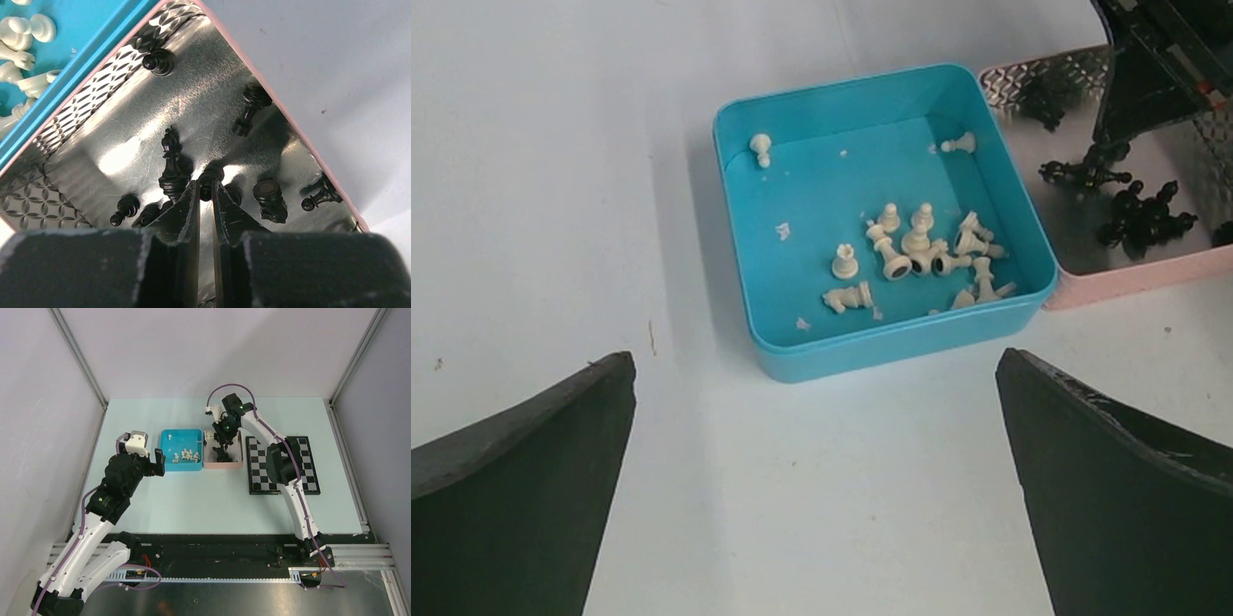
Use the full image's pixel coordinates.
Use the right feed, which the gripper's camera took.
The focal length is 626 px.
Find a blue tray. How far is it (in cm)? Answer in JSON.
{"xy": [882, 357], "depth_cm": 38.3}
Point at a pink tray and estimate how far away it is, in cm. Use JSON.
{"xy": [1171, 272], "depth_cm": 39.1}
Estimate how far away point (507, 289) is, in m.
0.426
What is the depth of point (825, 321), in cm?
40.7
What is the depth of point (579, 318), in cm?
41.6
